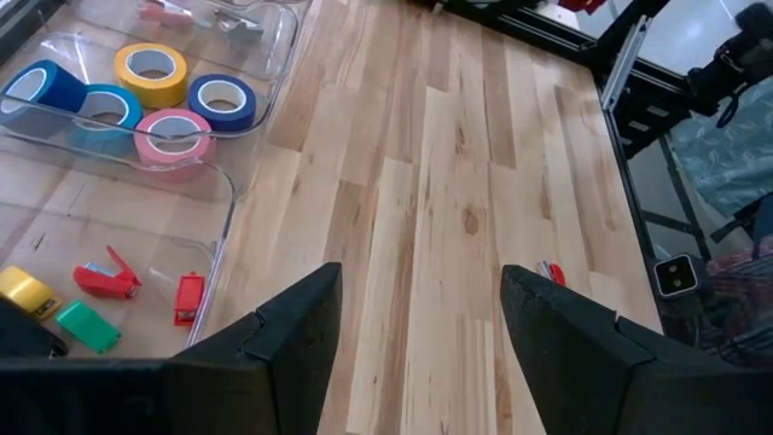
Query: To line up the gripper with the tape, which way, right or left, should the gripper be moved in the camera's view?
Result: left
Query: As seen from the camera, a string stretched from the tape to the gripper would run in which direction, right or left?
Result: right
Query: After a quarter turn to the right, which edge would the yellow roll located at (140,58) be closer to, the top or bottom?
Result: top
